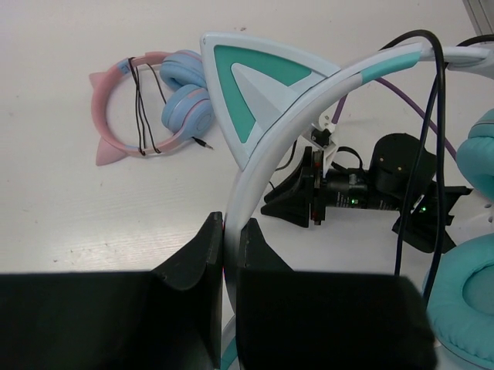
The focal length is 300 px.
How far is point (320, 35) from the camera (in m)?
0.615
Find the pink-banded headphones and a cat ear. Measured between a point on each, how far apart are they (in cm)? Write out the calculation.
Pink-banded headphones: at (187, 116), depth ≈ 46.1 cm
Cat ear: at (109, 154), depth ≈ 48.8 cm
Gap in the image plane ≈ 14.4 cm
Depth gap = 48.8 − 46.1 = 2.7 cm
Distance = √(gap in the image plane² + depth gap²) = √(14.4² + 2.7²) = 14.7 cm
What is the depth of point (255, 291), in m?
0.033
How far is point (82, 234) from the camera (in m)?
0.465
